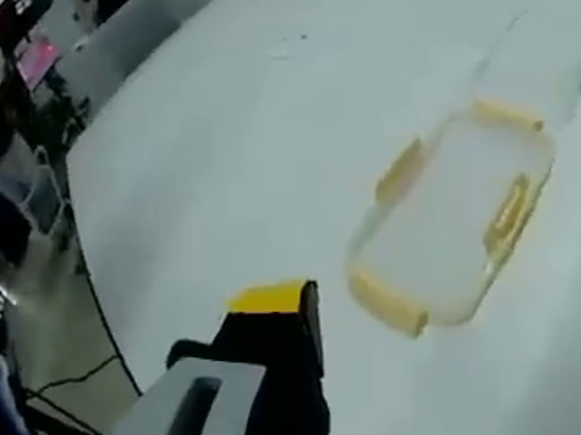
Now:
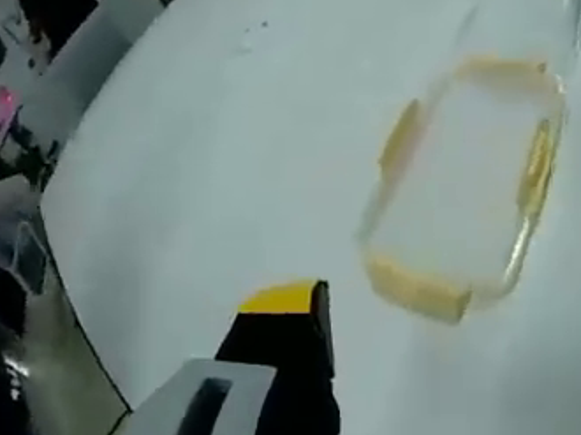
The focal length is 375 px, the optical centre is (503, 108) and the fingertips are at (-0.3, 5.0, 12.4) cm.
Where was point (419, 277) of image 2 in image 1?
[390, 294]
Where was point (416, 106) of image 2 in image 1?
[418, 144]
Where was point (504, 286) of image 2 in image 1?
[461, 315]
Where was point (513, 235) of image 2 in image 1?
[478, 273]
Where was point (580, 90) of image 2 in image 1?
[572, 149]
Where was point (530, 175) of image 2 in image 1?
[499, 227]
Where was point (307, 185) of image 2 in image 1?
[314, 196]
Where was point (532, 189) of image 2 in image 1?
[500, 239]
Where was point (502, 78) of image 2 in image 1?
[504, 126]
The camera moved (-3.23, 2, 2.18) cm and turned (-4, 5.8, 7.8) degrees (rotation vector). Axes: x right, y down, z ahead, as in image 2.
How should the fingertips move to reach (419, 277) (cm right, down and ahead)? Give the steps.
Match in image 1: (390, 294)
Lens distortion: too large to triangulate
Estimated depth ~ 21.0 cm
Right of the camera ~ -5.2 cm
Down from the camera ~ 10.4 cm
From the fingertips = (right, down, depth) - fingertips = (-5.2, 10.4, 21.0) - (-0.3, 5.0, 12.4) = (-4.9, 5.4, 8.6) cm
Would the fingertips close on that exact spot? no
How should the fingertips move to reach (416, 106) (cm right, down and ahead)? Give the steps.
Match in image 1: (418, 144)
Lens distortion: small
Without the rotation = (418, 144) rotated by (4, -5.8, -7.8) degrees = (382, 132)
Parallax in x = 382 - 416 = -34 px
Pixels from centre = 382 - 503 = -121 px
Depth = (focal length * move right - pixels from centre * move ahead) / parallax = (375 * (-3.23) - (-121) * 2.18) / (-34) = (-1211.25 - (-263.78)) / (-34) = -947.47 / (-34) = 27.9 cm
Right of the camera ~ -6.6 cm
Down from the camera ~ -0.2 cm
From the fingertips = (right, down, depth) - fingertips = (-6.6, -0.2, 27.9) - (-0.3, 5.0, 12.4) = (-6.3, -5.2, 15.5) cm
Would the fingertips close on that exact spot? no
